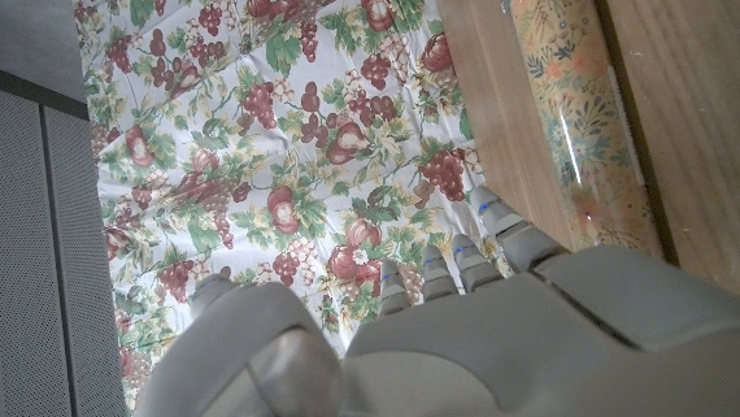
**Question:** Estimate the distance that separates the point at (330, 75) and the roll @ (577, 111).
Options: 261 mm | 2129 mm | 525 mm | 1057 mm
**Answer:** 525 mm

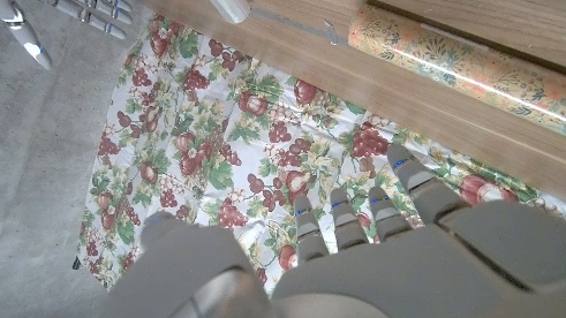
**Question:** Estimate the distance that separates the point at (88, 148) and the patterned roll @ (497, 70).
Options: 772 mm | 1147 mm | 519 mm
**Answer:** 1147 mm

